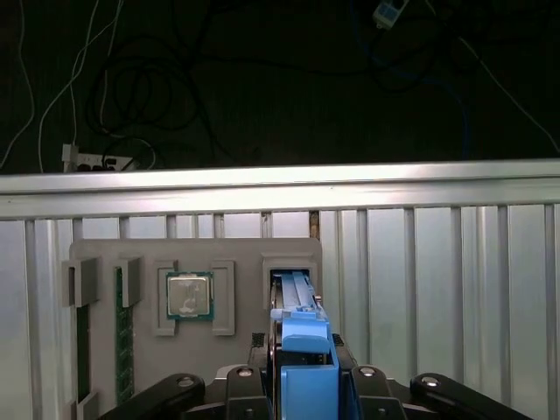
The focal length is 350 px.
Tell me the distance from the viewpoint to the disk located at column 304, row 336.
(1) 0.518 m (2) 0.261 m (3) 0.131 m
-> 3
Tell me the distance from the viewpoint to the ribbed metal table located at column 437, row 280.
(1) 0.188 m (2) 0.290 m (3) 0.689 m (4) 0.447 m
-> 2
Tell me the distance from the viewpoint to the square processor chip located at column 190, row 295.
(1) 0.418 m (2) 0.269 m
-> 2
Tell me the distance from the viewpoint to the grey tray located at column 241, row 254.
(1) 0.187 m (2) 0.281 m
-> 2
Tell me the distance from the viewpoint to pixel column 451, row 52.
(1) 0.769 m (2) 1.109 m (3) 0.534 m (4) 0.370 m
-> 2
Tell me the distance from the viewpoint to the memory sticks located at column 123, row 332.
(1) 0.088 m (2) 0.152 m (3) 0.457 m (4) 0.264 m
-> 4
